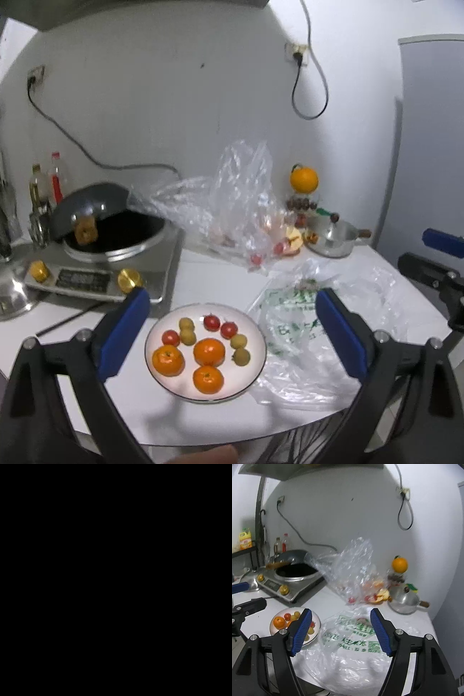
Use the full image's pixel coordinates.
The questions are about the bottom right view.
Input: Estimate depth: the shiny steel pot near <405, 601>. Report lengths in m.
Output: Looks like 0.442 m.
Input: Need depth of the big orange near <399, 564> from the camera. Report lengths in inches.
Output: The camera is 21.9 in from the big orange near <399, 564>.
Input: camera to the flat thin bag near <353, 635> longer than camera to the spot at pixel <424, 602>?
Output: Nope.
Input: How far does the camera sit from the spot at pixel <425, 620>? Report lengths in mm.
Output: 404 mm from the camera.
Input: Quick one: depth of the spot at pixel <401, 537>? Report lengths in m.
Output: Roughly 0.608 m.
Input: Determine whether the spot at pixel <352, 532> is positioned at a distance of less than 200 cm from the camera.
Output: Yep.
